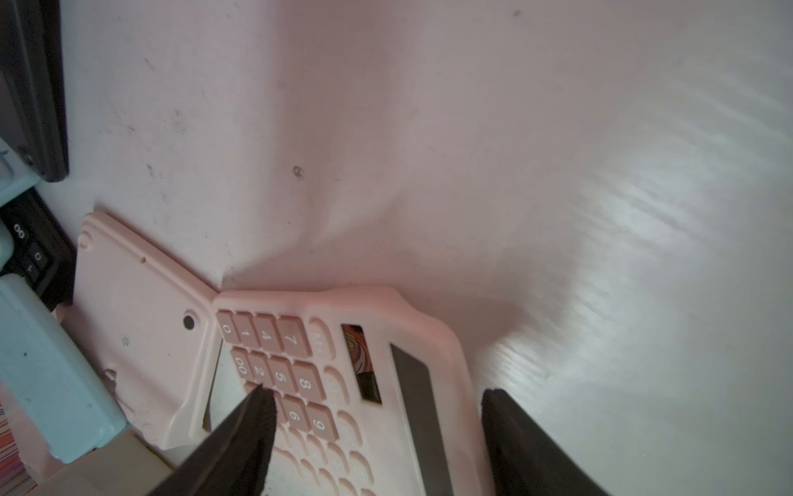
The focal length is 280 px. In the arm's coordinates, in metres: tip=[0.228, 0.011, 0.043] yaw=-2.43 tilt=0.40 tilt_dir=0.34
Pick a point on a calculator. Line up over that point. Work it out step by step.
Calculator: at (300, 343)
Where the gripper would land: (384, 405)
Gap right in the image ≈ -0.040 m
Gap up in the image ≈ 0.009 m
Image right, in the arm's axes = (cos(yaw), sin(yaw)) = (cos(-2.43), sin(-2.43)) = (-0.757, -0.653)
Image up, in the arm's axes = (-sin(yaw), cos(yaw)) = (0.653, -0.757)
Move = gap right × image right + gap up × image up = -0.040 × (-0.757, -0.653) + 0.009 × (0.653, -0.757) = (0.036, 0.019) m
New position = tip + move = (0.228, 0.011) + (0.036, 0.019) = (0.264, 0.030) m
Length of the move = √(0.036² + 0.019²) = 0.041 m
Lined up before the move (within 0.02 m)? 0.041 ≥ 0.02, so no
